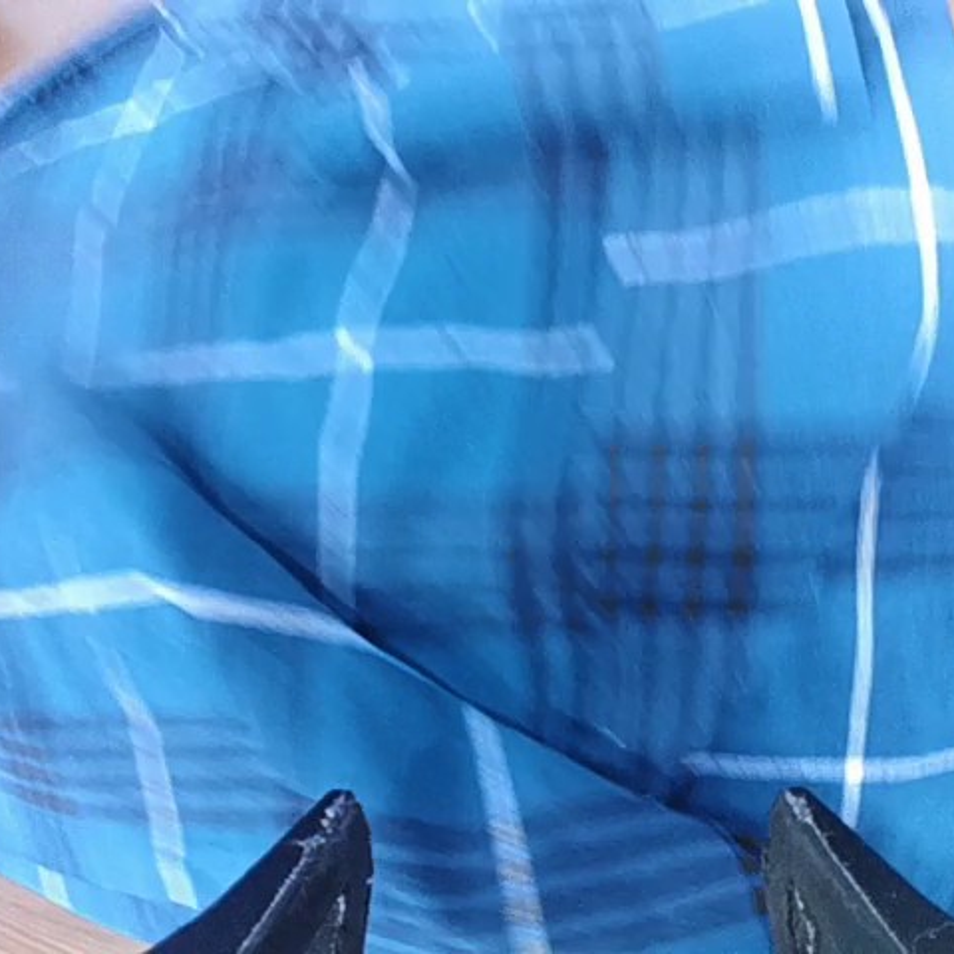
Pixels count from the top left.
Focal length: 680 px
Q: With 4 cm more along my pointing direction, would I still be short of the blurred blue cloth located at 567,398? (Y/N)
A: Y
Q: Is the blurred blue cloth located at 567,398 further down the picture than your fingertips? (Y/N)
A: N
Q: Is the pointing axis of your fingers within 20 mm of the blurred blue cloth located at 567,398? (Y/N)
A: N
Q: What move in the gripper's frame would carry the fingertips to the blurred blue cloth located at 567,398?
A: right 0.1 cm; up 4.1 cm; forward 8.4 cm
